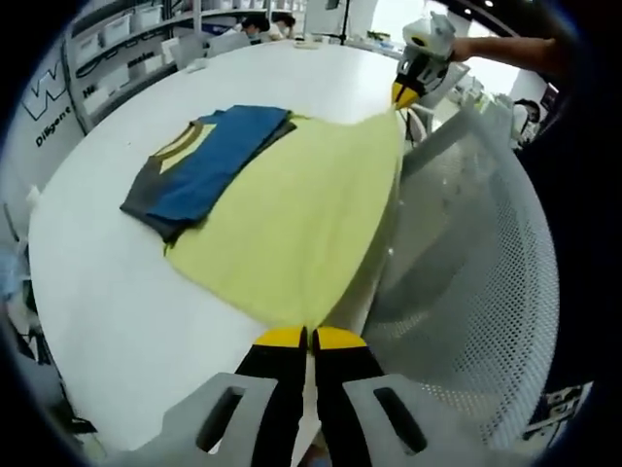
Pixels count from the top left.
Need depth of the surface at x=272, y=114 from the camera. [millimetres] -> 342 millimetres.
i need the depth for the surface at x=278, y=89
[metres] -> 0.464 metres.
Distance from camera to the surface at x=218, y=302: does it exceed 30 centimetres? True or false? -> False.
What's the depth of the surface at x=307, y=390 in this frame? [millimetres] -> 150 millimetres.
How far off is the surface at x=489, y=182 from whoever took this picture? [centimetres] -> 18.7 centimetres.
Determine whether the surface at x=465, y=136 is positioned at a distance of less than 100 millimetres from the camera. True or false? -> False.
